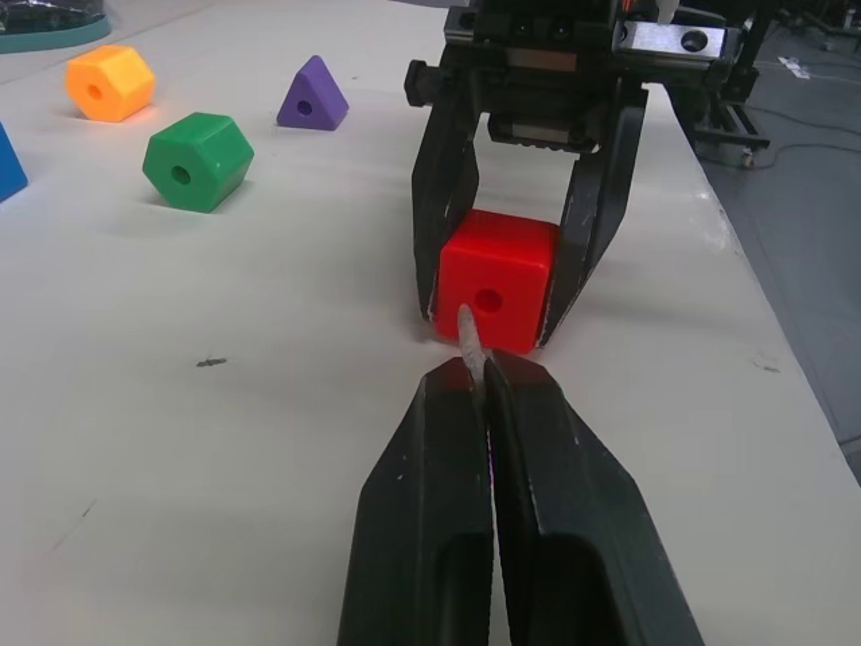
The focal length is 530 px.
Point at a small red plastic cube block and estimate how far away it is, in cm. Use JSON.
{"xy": [498, 259], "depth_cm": 13.8}
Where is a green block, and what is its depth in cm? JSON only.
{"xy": [198, 158], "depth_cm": 19.1}
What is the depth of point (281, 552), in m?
0.106
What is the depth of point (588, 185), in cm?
14.0
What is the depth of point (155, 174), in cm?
19.9
